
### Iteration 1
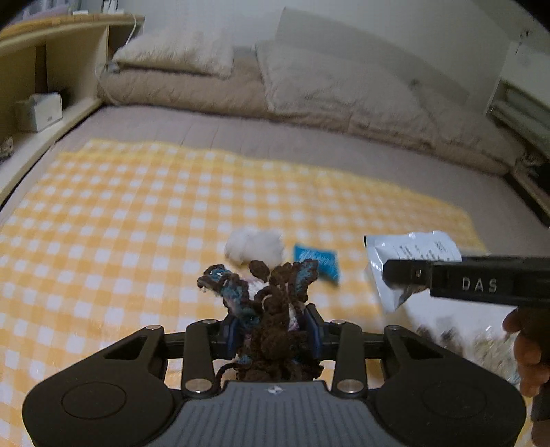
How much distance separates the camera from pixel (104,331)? Approximately 20.7 cm

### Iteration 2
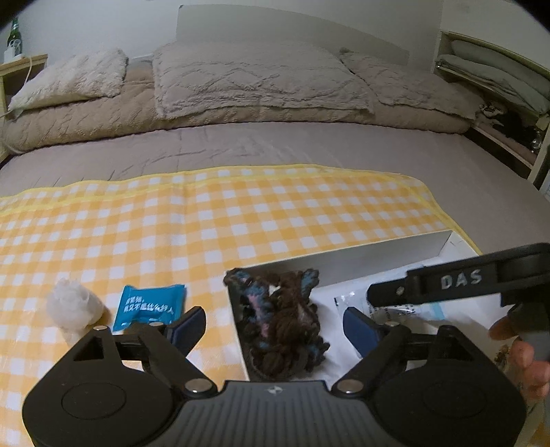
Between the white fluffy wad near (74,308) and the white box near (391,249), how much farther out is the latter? Approximately 10.1 cm
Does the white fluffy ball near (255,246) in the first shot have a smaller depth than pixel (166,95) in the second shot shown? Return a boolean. True
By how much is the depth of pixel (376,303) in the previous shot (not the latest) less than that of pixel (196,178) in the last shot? 7.4 cm
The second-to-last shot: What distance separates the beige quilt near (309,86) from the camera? Approximately 68.7 cm
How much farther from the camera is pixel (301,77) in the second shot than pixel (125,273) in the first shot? 41.1 cm
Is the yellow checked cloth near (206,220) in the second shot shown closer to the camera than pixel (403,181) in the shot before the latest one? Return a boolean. True
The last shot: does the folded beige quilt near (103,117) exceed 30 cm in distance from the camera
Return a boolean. True
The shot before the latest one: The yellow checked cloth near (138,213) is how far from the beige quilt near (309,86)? Approximately 66.4 cm
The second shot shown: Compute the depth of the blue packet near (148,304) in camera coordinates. Approximately 21.4 cm
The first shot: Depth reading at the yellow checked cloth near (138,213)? Approximately 33.0 cm
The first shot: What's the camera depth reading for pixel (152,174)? Approximately 39.6 cm
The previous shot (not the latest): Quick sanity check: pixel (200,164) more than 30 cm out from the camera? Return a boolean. True
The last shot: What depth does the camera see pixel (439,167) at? Approximately 61.3 cm
